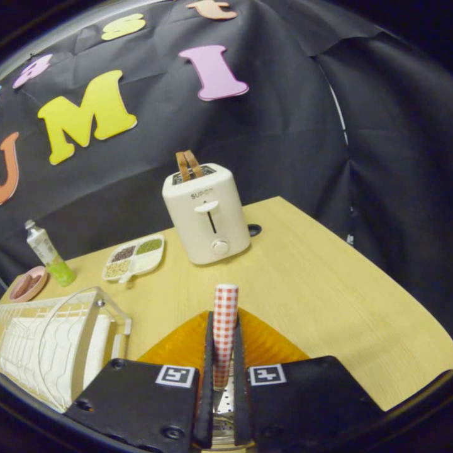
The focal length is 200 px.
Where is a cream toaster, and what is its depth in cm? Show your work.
Pixel: (202, 200)
Endpoints: (174, 224), (240, 203)
Apparent span = √((240 − 174)² + (224 − 203)²) = 69 px
Physical span ≈ 10.7 cm
Distance = focal length × physical span ÷ apparent span = 200 × 10.7 ÷ 69 = 31.0 cm
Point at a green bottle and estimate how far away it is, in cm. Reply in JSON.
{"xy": [60, 271], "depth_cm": 38.2}
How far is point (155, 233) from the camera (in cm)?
62.3
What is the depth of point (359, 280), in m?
0.228
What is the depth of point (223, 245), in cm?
31.5
